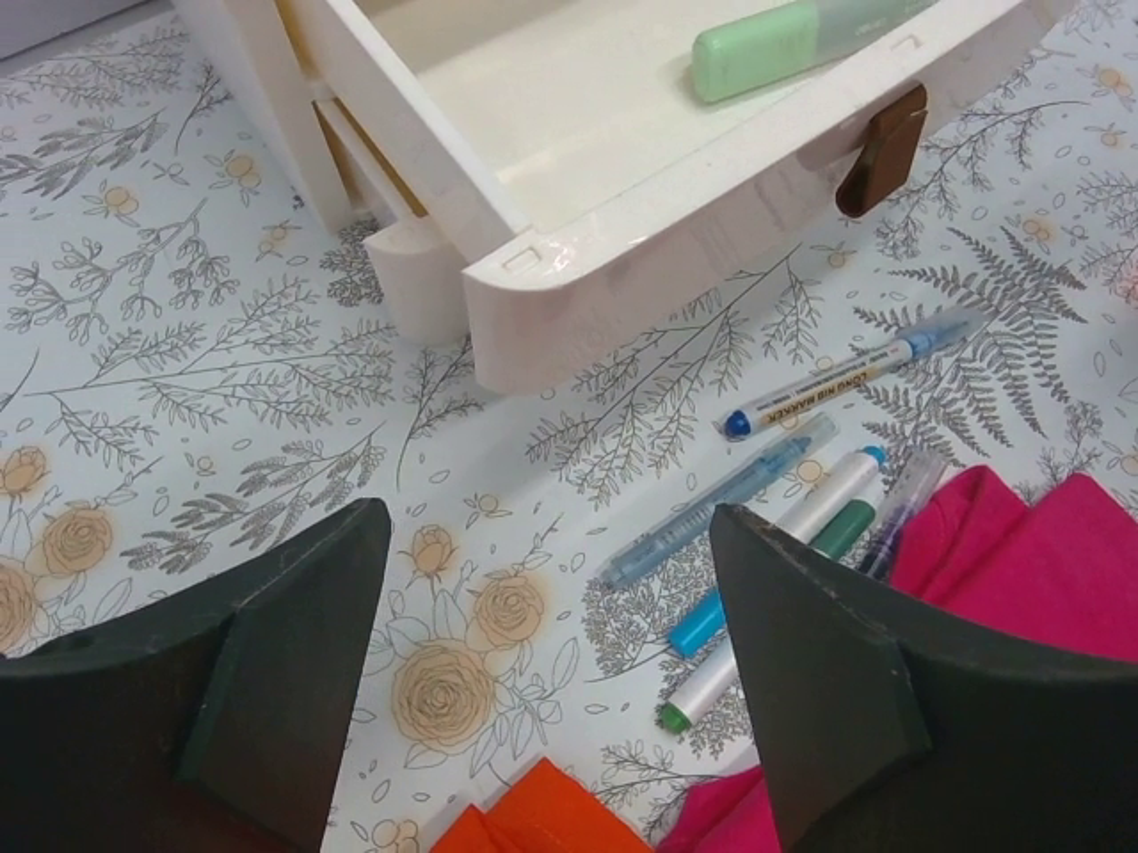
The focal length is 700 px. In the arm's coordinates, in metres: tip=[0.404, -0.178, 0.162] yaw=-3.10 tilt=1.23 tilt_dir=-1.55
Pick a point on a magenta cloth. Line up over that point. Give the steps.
Magenta cloth: at (1041, 573)
Where the gripper would land: (530, 596)
Error right in the picture ≈ 0.206 m
Error up in the picture ≈ 0.009 m
Picture right, in the arm's axes = (cos(yaw), sin(yaw)) = (cos(-3.10), sin(-3.10)) = (-0.999, -0.042)
Picture up, in the arm's axes = (-sin(yaw), cos(yaw)) = (0.042, -0.999)
Move = error right · picture right + error up · picture up = 0.206 · (-0.999, -0.042) + 0.009 · (0.042, -0.999) = (-0.205, -0.018) m
New position = tip + move = (0.404, -0.178) + (-0.205, -0.018) = (0.199, -0.196) m
Length of the move = √((-0.205)² + (-0.018)²) = 0.206 m
Lined up before moving (within 0.02 m)? 0.206 ≥ 0.02, so no
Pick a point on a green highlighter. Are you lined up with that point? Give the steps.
Green highlighter: at (765, 48)
Where the gripper would land: (530, 596)
Error right in the picture ≈ 0.075 m
Error up in the picture ≈ 0.174 m
Picture right, in the arm's axes = (cos(yaw), sin(yaw)) = (cos(-3.10), sin(-3.10)) = (-0.999, -0.042)
Picture up, in the arm's axes = (-sin(yaw), cos(yaw)) = (0.042, -0.999)
Move = error right · picture right + error up · picture up = 0.075 · (-0.999, -0.042) + 0.174 · (0.042, -0.999) = (-0.068, -0.177) m
New position = tip + move = (0.404, -0.178) + (-0.068, -0.177) = (0.336, -0.355) m
Length of the move = √((-0.068)² + (-0.177)²) = 0.190 m
Lined up (within 0.02 m)? 0.190 ≥ 0.02, so no
